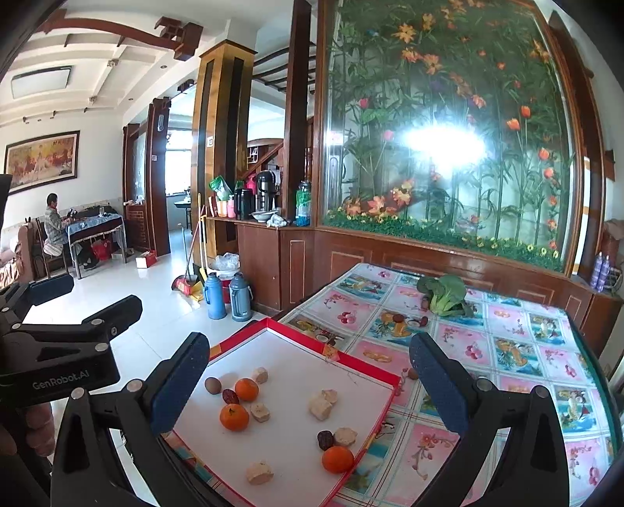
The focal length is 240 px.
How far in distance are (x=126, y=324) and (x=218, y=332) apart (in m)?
1.61

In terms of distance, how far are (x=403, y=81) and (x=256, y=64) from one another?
257.7 cm

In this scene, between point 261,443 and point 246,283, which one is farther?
point 246,283

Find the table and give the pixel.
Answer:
(519, 351)

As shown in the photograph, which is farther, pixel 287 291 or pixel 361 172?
pixel 287 291

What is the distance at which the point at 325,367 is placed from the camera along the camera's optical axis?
34.3 centimetres

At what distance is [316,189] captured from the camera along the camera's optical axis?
5.032 ft

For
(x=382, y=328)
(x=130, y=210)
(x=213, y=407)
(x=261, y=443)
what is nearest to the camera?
(x=261, y=443)

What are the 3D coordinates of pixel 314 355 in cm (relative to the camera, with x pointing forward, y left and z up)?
(36.8, -0.8, -14.7)

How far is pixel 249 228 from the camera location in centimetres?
167.5

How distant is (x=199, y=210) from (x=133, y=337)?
1.22 meters

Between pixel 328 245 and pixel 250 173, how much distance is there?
41.59 inches

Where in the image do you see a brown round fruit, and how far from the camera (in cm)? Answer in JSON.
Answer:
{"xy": [213, 385], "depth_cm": 27.3}

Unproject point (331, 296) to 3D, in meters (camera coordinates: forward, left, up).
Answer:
(0.583, -0.053, -0.080)

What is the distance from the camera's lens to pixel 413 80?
3.461 ft

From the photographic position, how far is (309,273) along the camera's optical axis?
1.69m

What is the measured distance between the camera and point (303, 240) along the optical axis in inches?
63.48

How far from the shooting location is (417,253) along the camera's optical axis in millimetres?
1285

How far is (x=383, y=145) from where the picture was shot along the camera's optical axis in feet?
4.24
